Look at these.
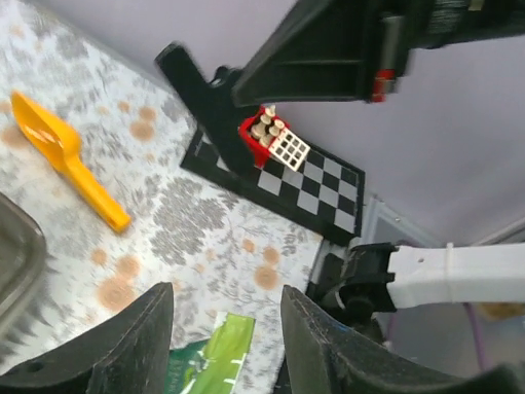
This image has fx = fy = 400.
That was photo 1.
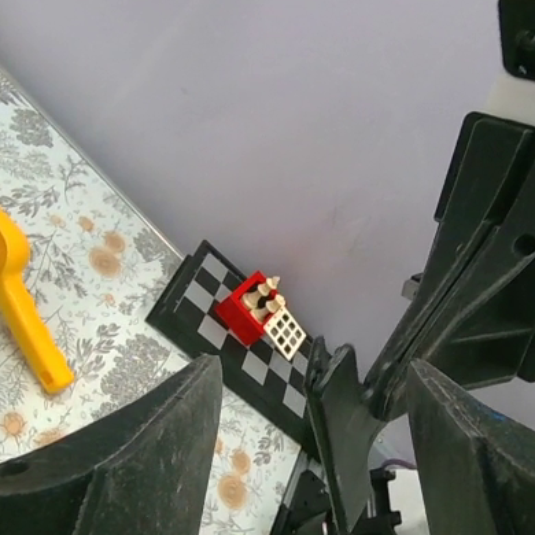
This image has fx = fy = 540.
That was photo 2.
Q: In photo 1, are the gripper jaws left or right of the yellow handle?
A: right
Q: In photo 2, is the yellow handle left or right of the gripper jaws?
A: left
